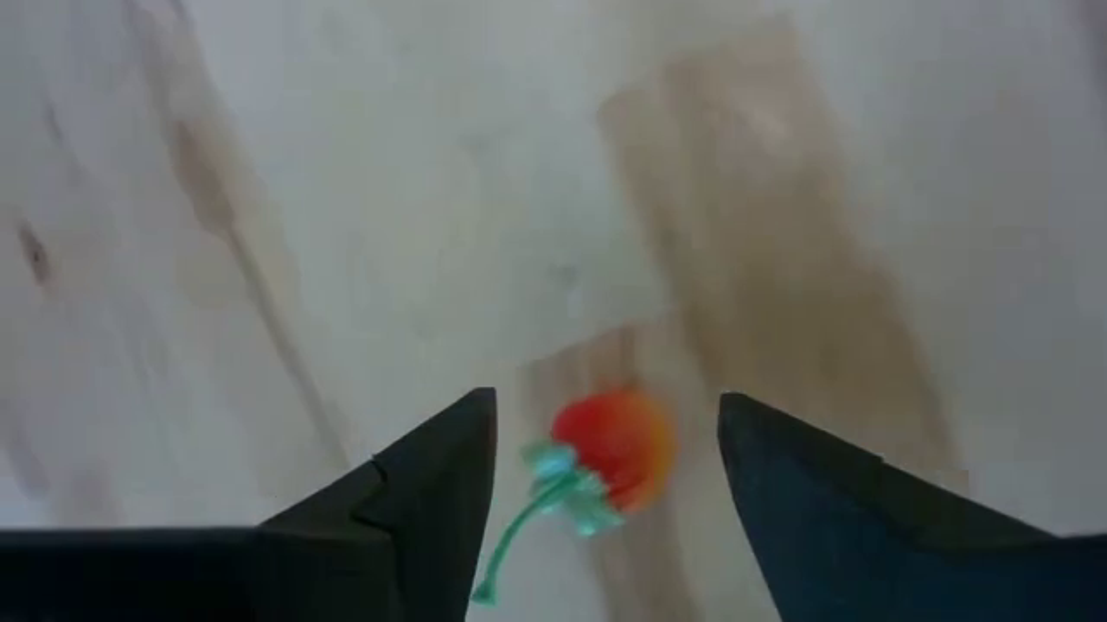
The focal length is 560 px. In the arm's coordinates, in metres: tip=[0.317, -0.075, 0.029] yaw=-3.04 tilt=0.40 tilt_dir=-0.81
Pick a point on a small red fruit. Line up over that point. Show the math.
Small red fruit: at (616, 444)
Going straight down, the gripper lands at: (621, 400)
Error right in the image ≈ 0.000 m
Error up in the image ≈ -0.009 m
Image right, in the arm's axes = (cos(yaw), sin(yaw)) = (cos(-3.04), sin(-3.04)) = (-0.995, -0.101)
Image up, in the arm's axes = (-sin(yaw), cos(yaw)) = (0.101, -0.995)
Move = error right · image right + error up · image up = 0.000 · (-0.995, -0.101) + (-0.009) · (0.101, -0.995) = (-0.001, 0.009) m
Goal = tip + move = (0.317, -0.075) + (-0.001, 0.009) = (0.316, -0.066) m
Length of the move = √((-0.001)² + 0.009²) = 0.009 m
Lined up to begin with (within 0.02 m)? 0.009 < 0.02, so yes
